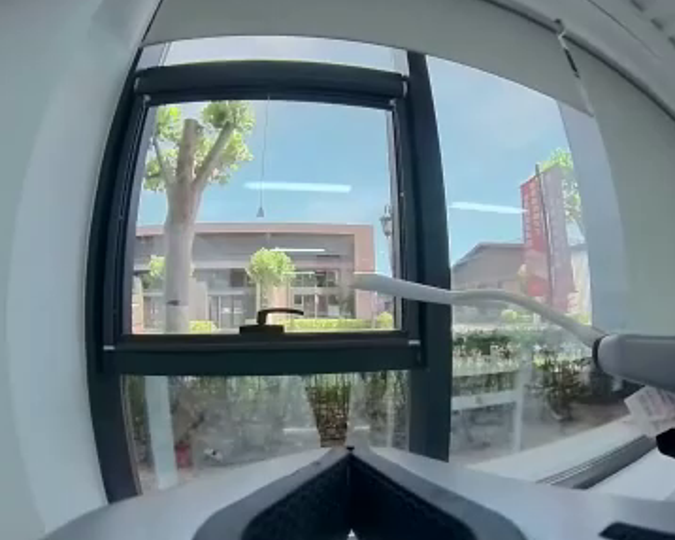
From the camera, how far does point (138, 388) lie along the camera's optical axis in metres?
0.652

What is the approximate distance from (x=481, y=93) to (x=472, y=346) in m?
0.989

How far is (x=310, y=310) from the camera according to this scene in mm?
835

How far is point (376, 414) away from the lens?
2.458ft

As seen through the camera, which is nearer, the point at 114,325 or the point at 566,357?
the point at 114,325

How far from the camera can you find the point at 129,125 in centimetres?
74.7

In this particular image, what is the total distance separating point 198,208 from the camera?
0.824m

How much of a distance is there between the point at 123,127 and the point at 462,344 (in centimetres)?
125.5

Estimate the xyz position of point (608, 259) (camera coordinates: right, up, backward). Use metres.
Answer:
(1.290, 0.093, -1.058)

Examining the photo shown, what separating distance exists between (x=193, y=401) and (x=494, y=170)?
4.067 feet

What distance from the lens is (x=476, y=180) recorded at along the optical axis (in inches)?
36.37

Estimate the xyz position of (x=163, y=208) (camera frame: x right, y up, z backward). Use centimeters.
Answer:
(-53.2, 19.9, -80.4)

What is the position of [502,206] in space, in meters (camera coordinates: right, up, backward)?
(0.588, 0.240, -0.939)

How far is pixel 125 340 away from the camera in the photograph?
663 mm

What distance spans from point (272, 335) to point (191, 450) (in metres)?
0.412

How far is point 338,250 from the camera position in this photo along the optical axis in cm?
87.6

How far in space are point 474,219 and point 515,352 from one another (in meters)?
0.481

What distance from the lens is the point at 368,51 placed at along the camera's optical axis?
897 millimetres

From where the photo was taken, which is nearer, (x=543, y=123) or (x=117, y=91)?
(x=117, y=91)

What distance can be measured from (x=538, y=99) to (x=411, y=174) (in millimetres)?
925
